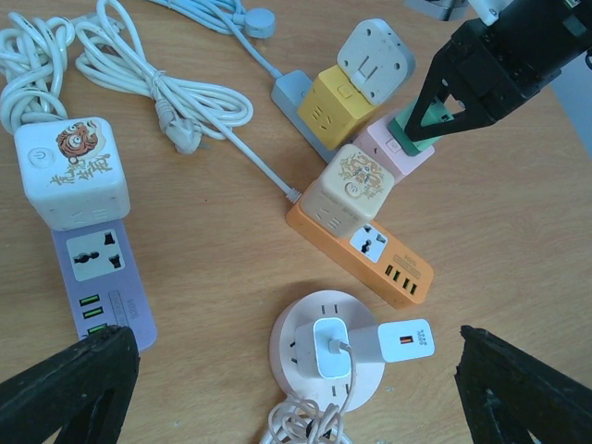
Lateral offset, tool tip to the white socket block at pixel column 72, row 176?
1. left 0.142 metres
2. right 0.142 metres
1. left 0.142 metres
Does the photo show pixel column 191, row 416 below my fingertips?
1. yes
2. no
1. yes
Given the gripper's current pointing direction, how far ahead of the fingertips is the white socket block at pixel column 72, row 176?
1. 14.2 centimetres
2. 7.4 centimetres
1. 14.2 centimetres
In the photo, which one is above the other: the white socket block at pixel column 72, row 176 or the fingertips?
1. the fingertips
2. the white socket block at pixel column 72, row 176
2. the white socket block at pixel column 72, row 176
